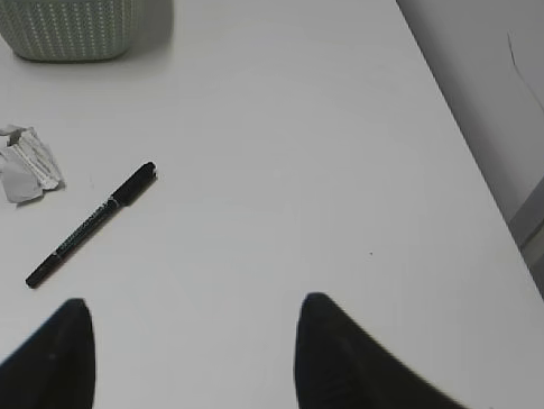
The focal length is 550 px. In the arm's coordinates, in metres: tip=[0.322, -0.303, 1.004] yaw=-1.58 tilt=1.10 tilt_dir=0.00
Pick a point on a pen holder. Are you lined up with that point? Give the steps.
Pen holder: at (51, 17)
Where the gripper would land if it went straight down: below the picture
Error right in the picture ≈ -0.125 m
Error up in the picture ≈ 0.390 m
Picture right, in the arm's axes = (cos(yaw), sin(yaw)) = (cos(-1.58), sin(-1.58)) = (-0.009, -1.000)
Picture up, in the arm's axes = (-sin(yaw), cos(yaw)) = (1.000, -0.009)
Move = error right × picture right + error up × picture up = -0.125 × (-0.009, -1.000) + 0.390 × (1.000, -0.009) = (0.391, 0.121) m
Goal = tip + move = (0.322, -0.303) + (0.391, 0.121) = (0.713, -0.182) m
Length of the move = √(0.391² + 0.121²) = 0.409 m
Lined up (within 0.02 m)? 0.409 ≥ 0.02, so no
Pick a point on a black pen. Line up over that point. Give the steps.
Black pen: at (126, 194)
Where the gripper would land if it went straight down: below the picture
Error right in the picture ≈ -0.054 m
Error up in the picture ≈ 0.229 m
Picture right, in the arm's axes = (cos(yaw), sin(yaw)) = (cos(-1.58), sin(-1.58)) = (-0.009, -1.000)
Picture up, in the arm's axes = (-sin(yaw), cos(yaw)) = (1.000, -0.009)
Move = error right × picture right + error up × picture up = -0.054 × (-0.009, -1.000) + 0.229 × (1.000, -0.009) = (0.229, 0.052) m
Goal = tip + move = (0.322, -0.303) + (0.229, 0.052) = (0.551, -0.251) m
Length of the move = √(0.229² + 0.052²) = 0.235 m
Lined up before moving (within 0.02 m)? 0.235 ≥ 0.02, so no
